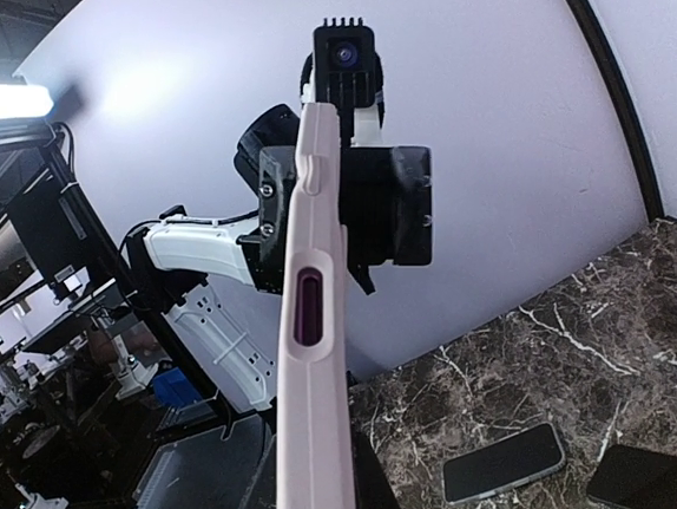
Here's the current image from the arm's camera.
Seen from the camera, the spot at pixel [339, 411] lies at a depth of 6.3 cm.
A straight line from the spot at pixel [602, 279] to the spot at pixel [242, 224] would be 59.1 cm long.
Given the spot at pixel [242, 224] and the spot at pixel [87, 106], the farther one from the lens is the spot at pixel [87, 106].
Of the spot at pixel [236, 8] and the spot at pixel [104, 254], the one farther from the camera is the spot at pixel [104, 254].
